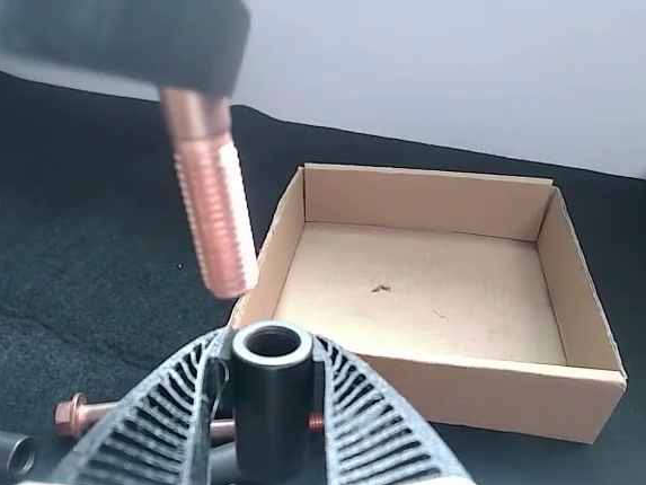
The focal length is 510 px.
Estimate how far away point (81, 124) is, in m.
0.522
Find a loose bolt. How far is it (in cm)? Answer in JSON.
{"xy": [78, 414], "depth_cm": 22.8}
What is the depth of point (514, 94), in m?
0.385
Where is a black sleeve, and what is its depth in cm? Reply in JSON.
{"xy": [272, 395], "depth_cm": 11.6}
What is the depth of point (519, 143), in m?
0.405
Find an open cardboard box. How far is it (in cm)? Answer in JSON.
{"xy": [422, 272], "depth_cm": 31.3}
